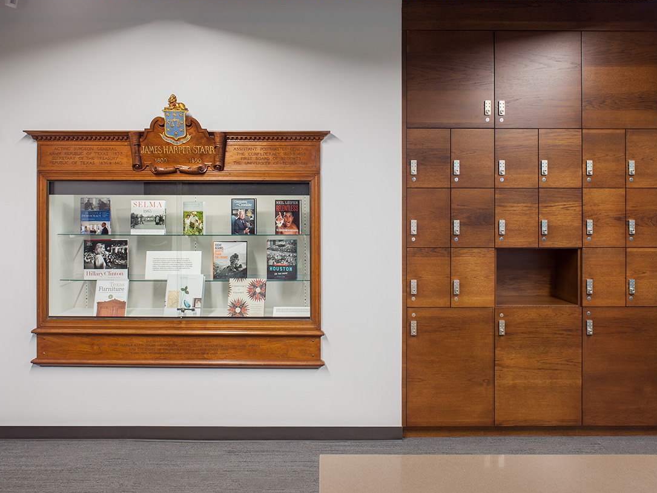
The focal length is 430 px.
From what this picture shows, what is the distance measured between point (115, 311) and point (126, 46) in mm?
2168

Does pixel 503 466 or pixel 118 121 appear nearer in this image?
pixel 503 466

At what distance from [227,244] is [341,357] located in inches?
53.4

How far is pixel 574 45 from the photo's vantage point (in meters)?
3.43

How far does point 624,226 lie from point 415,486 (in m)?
3.37

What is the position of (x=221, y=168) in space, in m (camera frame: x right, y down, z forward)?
(-0.86, -0.63, 3.48)

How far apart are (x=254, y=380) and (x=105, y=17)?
3.18 meters

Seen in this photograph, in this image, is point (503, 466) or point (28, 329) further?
point (28, 329)

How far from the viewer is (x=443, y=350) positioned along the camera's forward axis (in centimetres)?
347

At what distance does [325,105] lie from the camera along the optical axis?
3479mm

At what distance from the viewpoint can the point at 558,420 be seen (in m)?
3.46

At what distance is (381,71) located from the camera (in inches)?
136

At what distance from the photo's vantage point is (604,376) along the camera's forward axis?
3.45 m

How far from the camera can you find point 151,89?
11.5 ft

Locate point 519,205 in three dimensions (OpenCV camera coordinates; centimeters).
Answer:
(156, -34, 345)

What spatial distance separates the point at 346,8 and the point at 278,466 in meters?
3.57

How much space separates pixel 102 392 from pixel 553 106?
437 cm

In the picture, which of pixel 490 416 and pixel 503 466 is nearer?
pixel 503 466

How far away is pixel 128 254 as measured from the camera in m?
3.70

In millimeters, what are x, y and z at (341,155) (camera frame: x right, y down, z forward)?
(112, -746, 3489)

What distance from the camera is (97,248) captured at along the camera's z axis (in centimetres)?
369
